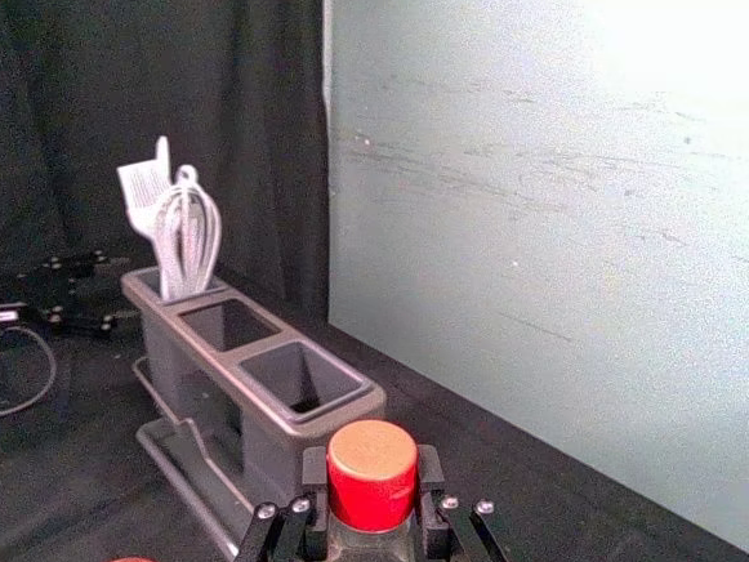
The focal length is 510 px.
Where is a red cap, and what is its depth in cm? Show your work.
Position in the image: (374, 473)
Edges: (373, 420), (373, 532)
Span in the image = 532 - 420 = 112 px
Actual span ≈ 2.9 cm
Distance = focal length × actual span / span in the image = 510 × 2.9 / 112 = 13.2 cm
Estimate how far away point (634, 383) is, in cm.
69.8
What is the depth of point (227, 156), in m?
0.958
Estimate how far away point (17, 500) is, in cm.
38.9
